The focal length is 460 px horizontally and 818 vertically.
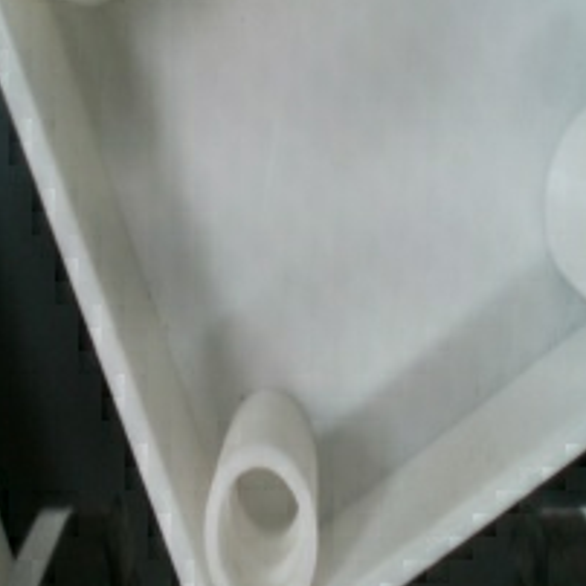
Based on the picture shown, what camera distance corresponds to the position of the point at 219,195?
0.146m

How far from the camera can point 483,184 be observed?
0.468 feet

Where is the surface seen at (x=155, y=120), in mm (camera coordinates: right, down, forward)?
(-43, -30, 144)

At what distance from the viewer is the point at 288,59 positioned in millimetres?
140

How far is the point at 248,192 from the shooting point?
14.6 cm

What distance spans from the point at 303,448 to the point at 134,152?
0.075m

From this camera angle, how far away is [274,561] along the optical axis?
14.8 cm

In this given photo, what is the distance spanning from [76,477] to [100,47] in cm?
8.4

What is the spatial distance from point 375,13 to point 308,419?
76mm

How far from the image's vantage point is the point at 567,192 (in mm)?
134

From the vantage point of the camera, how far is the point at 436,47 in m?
0.138

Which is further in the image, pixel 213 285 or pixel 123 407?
pixel 213 285

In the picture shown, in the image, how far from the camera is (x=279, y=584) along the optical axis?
0.142 meters

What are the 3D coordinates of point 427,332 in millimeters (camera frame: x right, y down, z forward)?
(44, 7, 150)

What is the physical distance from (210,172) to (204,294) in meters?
0.023

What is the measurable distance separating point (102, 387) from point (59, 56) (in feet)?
0.203

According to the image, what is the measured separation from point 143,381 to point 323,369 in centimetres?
5.7

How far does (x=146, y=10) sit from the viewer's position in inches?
5.49

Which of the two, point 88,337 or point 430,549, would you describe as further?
point 88,337

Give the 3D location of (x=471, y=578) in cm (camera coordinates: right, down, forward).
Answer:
(6.3, 5.7, 16.3)

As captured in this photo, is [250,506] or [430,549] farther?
[250,506]
